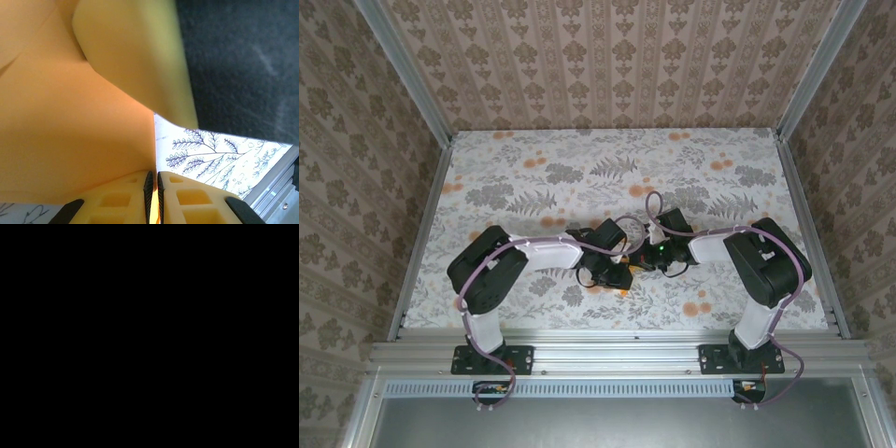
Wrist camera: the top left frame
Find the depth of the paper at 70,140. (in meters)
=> 0.067 m
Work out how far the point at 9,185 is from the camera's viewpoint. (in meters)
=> 0.060 m
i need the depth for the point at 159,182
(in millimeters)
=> 81 mm
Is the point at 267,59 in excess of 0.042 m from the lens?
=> Nope
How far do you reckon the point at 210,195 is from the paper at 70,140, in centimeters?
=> 5.5 cm
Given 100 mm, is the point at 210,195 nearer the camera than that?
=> Yep
